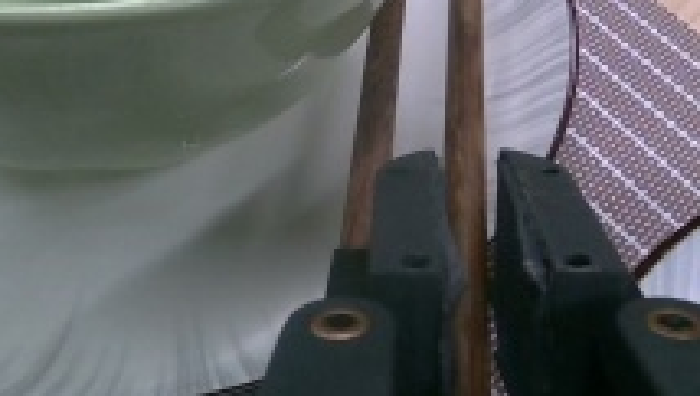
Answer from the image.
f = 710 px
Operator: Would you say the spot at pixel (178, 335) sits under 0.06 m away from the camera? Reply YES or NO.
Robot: NO
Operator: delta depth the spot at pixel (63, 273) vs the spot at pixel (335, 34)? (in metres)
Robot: 0.033
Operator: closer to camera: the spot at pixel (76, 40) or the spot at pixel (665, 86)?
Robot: spot at pixel (76, 40)
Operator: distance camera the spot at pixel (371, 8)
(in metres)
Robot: 0.104
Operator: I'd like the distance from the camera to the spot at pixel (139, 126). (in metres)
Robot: 0.101
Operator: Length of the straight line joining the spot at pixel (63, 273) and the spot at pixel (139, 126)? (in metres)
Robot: 0.051
